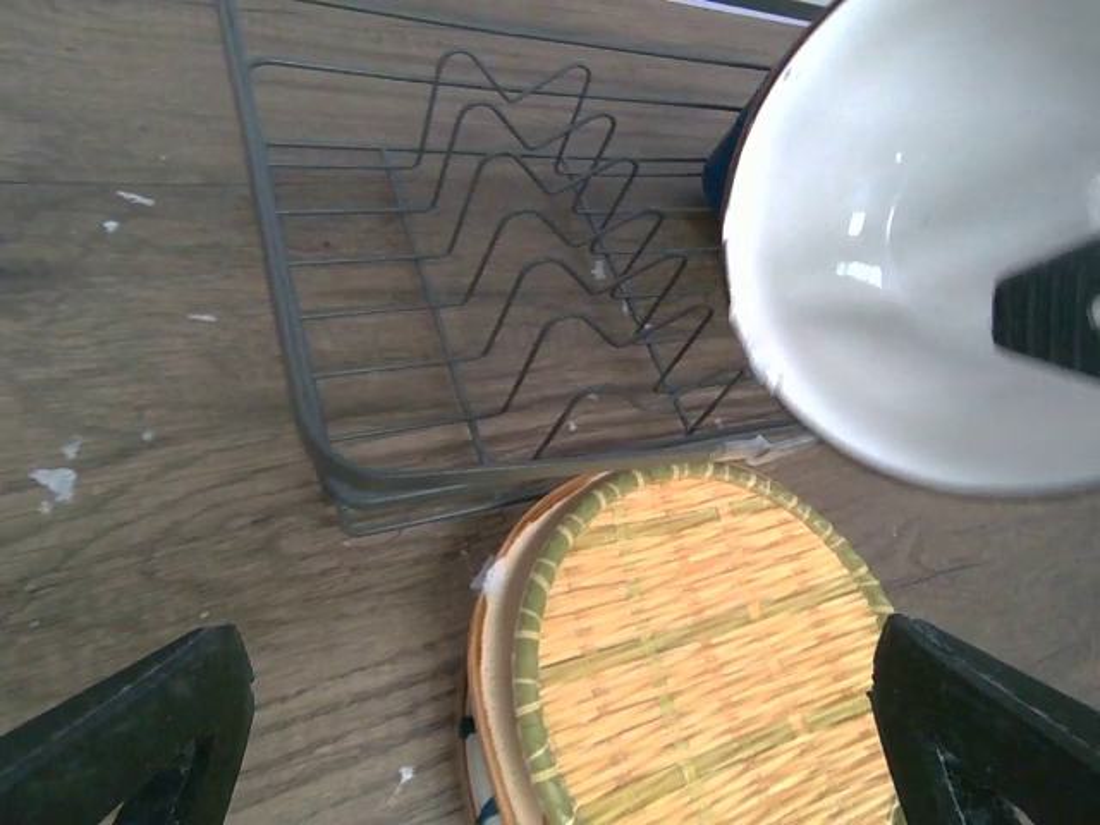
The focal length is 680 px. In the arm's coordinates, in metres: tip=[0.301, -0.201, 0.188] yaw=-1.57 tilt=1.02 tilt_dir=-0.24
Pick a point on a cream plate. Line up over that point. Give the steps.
Cream plate: pixel (485, 671)
Going straight down, the gripper lands at: (381, 759)
Error right in the image ≈ 0.027 m
Error up in the image ≈ 0.025 m
Image right, in the arm's axes = (cos(yaw), sin(yaw)) = (cos(-1.57), sin(-1.57)) = (0.001, -1.000)
Image up, in the arm's axes = (-sin(yaw), cos(yaw)) = (1.000, 0.001)
Move = error right × image right + error up × image up = 0.027 × (0.001, -1.000) + 0.025 × (1.000, 0.001) = (0.025, -0.027) m
Target = tip + move = (0.301, -0.201) + (0.025, -0.027) = (0.326, -0.228) m
Distance to move = √(0.025² + (-0.027)²) = 0.037 m
Lined up to begin with (within 0.02 m)? 0.037 ≥ 0.02, so no
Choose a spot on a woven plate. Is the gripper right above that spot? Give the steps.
Woven plate: pixel (705, 653)
Going straight down, the gripper lands at: (381, 759)
Error right in the image ≈ 0.118 m
Error up in the image ≈ 0.038 m
Image right, in the arm's axes = (cos(yaw), sin(yaw)) = (cos(-1.57), sin(-1.57)) = (0.001, -1.000)
Image up, in the arm's axes = (-sin(yaw), cos(yaw)) = (1.000, 0.001)
Move = error right × image right + error up × image up = 0.118 × (0.001, -1.000) + 0.038 × (1.000, 0.001) = (0.038, -0.118) m
Target = tip + move = (0.301, -0.201) + (0.038, -0.118) = (0.339, -0.319) m
Distance to move = √(0.038² + (-0.118)²) = 0.124 m
Lined up (within 0.02 m)? 0.124 ≥ 0.02, so no
